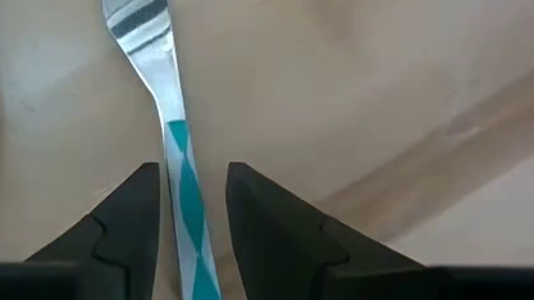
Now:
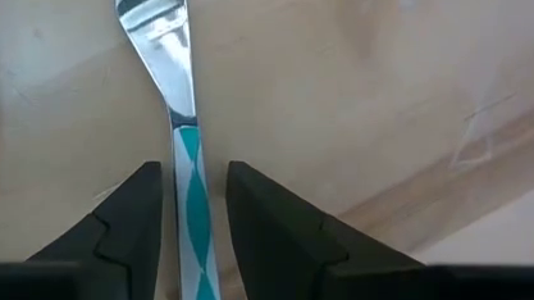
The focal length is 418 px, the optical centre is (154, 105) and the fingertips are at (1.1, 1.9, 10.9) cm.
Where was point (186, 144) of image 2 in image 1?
[175, 136]
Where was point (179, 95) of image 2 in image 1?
[169, 94]
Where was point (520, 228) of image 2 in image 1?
[513, 199]
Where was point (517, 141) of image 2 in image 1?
[504, 113]
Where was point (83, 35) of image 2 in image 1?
[75, 44]
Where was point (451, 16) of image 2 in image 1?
out of view
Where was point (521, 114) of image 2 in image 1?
[505, 88]
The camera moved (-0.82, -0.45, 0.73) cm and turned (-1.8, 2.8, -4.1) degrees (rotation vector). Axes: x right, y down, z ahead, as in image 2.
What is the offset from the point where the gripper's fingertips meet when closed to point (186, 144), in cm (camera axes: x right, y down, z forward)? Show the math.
Match in image 1: (175, 136)
Lens distortion: small
Without the rotation = (175, 136) rotated by (1.8, -2.8, 4.1) degrees = (153, 123)
Disparity in x = 153 - 186 = -33 px
Pixels from centre = 153 - 154 = -1 px
Depth = (focal length * move right - pixels from centre * move ahead) / disparity = (418 * (-0.82) - (-1) * 0.73) / (-33) = (-342.76 - (-0.73)) / (-33) = -342.03 / (-33) = 10.4 cm
Right of the camera = (x - centre x) * depth / focal length = (186 - 154) * 10.4 / 418 = 0.8 cm
Down from the camera = (y - centre y) * depth / focal length = (144 - 105) * 10.4 / 418 = 1.0 cm
From the fingertips = (right, down, depth) - fingertips = (0.8, 1.0, 10.4) - (1.1, 1.9, 10.9) = (-0.3, -0.9, -0.5) cm
Between the fingers? maybe
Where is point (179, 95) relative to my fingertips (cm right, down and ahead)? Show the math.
Match in image 1: (169, 94)
Lens distortion: small
Without the rotation = (169, 94) rotated by (1.8, -2.8, 4.1) degrees = (150, 81)
Disparity in x = 150 - 179 = -29 px
Pixels from centre = 150 - 154 = -4 px
Depth = (focal length * move right - pixels from centre * move ahead) / disparity = (418 * (-0.82) - (-4) * 0.73) / (-29) = (-342.76 - (-2.92)) / (-29) = -339.84 / (-29) = 11.7 cm
Right of the camera = (x - centre x) * depth / focal length = (179 - 154) * 11.7 / 418 = 0.7 cm
Down from the camera = (y - centre y) * depth / focal length = (95 - 105) * 11.7 / 418 = -0.3 cm
From the fingertips = (right, down, depth) - fingertips = (0.7, -0.3, 11.7) - (1.1, 1.9, 10.9) = (-0.4, -2.2, 0.8) cm
Between the fingers? maybe
